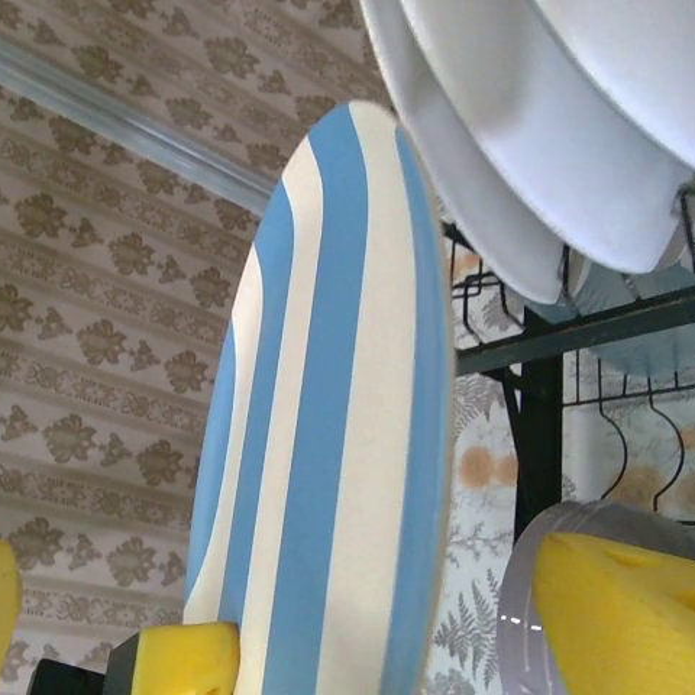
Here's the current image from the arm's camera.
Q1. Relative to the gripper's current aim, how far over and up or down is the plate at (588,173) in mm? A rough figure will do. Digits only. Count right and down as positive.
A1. (90, -49)

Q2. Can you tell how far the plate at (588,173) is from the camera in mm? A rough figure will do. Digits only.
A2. 159

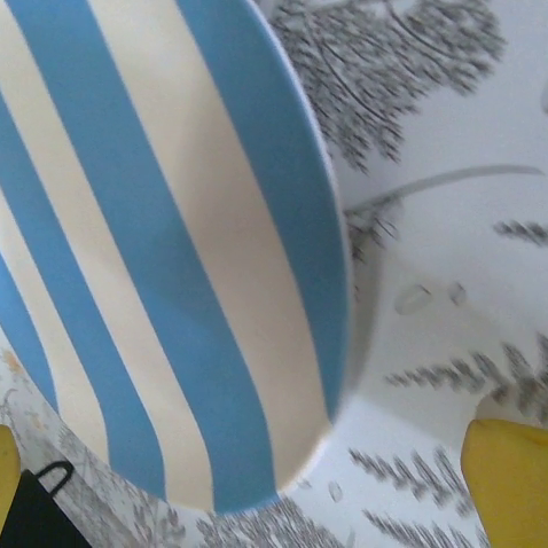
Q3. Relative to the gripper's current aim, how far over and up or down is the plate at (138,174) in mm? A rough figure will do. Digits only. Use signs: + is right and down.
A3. (-29, -42)

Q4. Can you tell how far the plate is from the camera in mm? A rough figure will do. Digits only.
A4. 132

